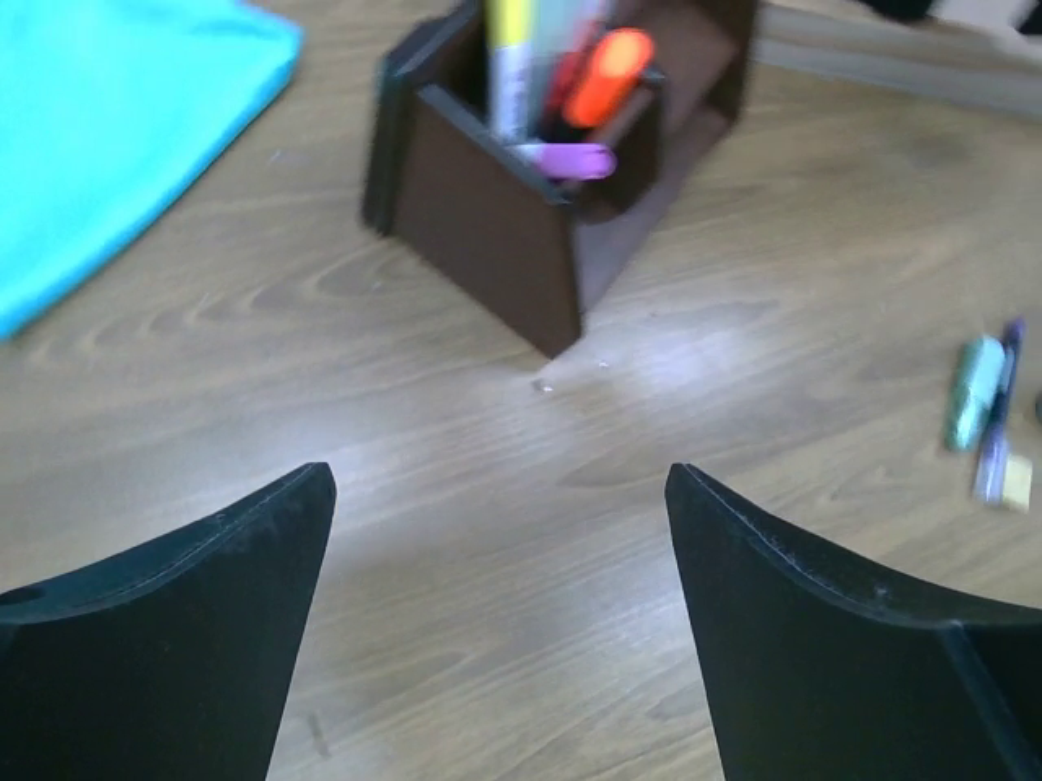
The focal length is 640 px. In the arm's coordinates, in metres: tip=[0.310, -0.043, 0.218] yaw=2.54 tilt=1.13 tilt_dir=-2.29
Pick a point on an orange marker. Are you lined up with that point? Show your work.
Orange marker: pixel (624, 52)
Where the gripper would land, going straight down: (426, 522)
Offset right in the image ~ 0.056 m
Offset up in the image ~ 0.169 m
Image right, in the arm's axes = (cos(yaw), sin(yaw)) = (cos(2.54), sin(2.54)) = (-0.824, 0.566)
Image up, in the arm's axes = (-sin(yaw), cos(yaw)) = (-0.566, -0.824)
Move = offset right * image right + offset up * image up = 0.056 * (-0.824, 0.566) + 0.169 * (-0.566, -0.824) = (-0.142, -0.108) m
Target = tip + move = (0.310, -0.043) + (-0.142, -0.108) = (0.168, -0.151) m
Length of the move = sqrt((-0.142)**2 + (-0.108)**2) = 0.178 m
Lined up (within 0.02 m)? 0.178 >= 0.02, so no
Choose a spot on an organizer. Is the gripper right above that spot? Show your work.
Organizer: pixel (533, 244)
Where the gripper would land, going straight down: (426, 522)
Offset right in the image ~ 0.034 m
Offset up in the image ~ 0.114 m
Image right, in the arm's axes = (cos(yaw), sin(yaw)) = (cos(2.54), sin(2.54)) = (-0.824, 0.566)
Image up, in the arm's axes = (-sin(yaw), cos(yaw)) = (-0.566, -0.824)
Move = offset right * image right + offset up * image up = 0.034 * (-0.824, 0.566) + 0.114 * (-0.566, -0.824) = (-0.093, -0.075) m
Target = tip + move = (0.310, -0.043) + (-0.093, -0.075) = (0.217, -0.118) m
Length of the move = sqrt((-0.093)**2 + (-0.075)**2) = 0.119 m
Lined up (within 0.02 m)? 0.119 >= 0.02, so no
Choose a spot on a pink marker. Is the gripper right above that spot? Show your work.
Pink marker: pixel (562, 161)
Where the gripper would land, going straight down: (426, 522)
Offset right in the image ~ 0.034 m
Offset up in the image ~ 0.125 m
Image right, in the arm's axes = (cos(yaw), sin(yaw)) = (cos(2.54), sin(2.54)) = (-0.824, 0.566)
Image up, in the arm's axes = (-sin(yaw), cos(yaw)) = (-0.566, -0.824)
Move = offset right * image right + offset up * image up = 0.034 * (-0.824, 0.566) + 0.125 * (-0.566, -0.824) = (-0.099, -0.084) m
Target = tip + move = (0.310, -0.043) + (-0.099, -0.084) = (0.211, -0.127) m
Length of the move = sqrt((-0.099)**2 + (-0.084)**2) = 0.130 m
Lined up (within 0.02 m)? 0.130 >= 0.02, so no
